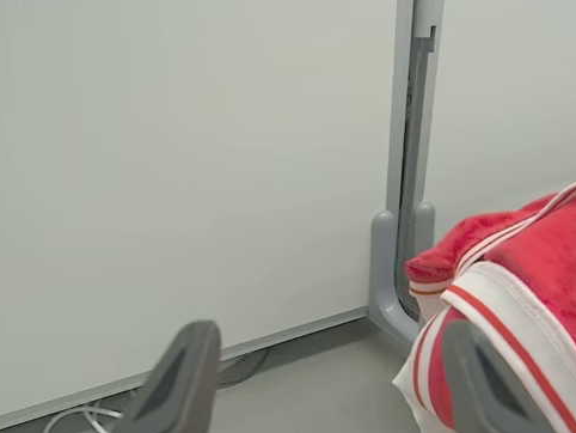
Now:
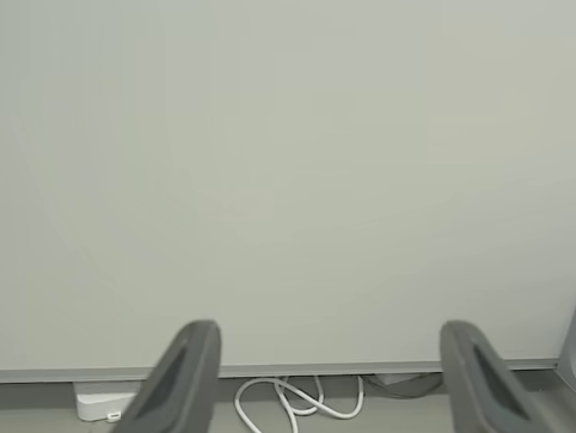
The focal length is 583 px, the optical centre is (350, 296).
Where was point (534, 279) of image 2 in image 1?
[323, 236]
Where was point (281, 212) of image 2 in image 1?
[23, 229]
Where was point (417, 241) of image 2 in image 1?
[190, 225]
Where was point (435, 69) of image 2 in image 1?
[153, 40]
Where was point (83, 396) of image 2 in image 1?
out of view
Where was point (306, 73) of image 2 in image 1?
[2, 68]
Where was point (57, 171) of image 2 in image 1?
out of view
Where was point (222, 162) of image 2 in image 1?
out of view
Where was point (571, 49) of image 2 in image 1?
out of view
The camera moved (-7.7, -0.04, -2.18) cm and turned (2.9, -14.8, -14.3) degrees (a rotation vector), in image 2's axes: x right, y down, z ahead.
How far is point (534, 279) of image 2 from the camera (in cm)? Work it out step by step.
Same point in image 1: (323, 236)
Lens distortion: small
Corrected for the turn = (323, 236) rotated by (-2.9, 14.8, 14.3) degrees = (486, 279)
Shift in x = 486 − 534 = -48 px
Pixels from centre = 486 − 350 = 136 px
Depth = (focal length × move right − pixels from centre × move ahead) / shift = (583 × (-7.7) − 136 × (-2.18)) / (-48) = (-4489.1 − (-296.48)) / (-48) = -4192.62 / (-48) = 87.3 cm
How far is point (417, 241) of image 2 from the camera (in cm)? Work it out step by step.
Same point in image 1: (190, 225)
Lens distortion: small
Corrected for the turn = (190, 225) rotated by (-2.9, 14.8, 14.3) degrees = (361, 239)
Shift in x = 361 − 417 = -56 px
Pixels from centre = 361 − 350 = 11 px
Depth = (focal length × move right − pixels from centre × move ahead) / shift = (583 × (-7.7) − 11 × (-2.18)) / (-56) = (-4489.1 − (-23.98)) / (-56) = -4465.12 / (-56) = 79.7 cm
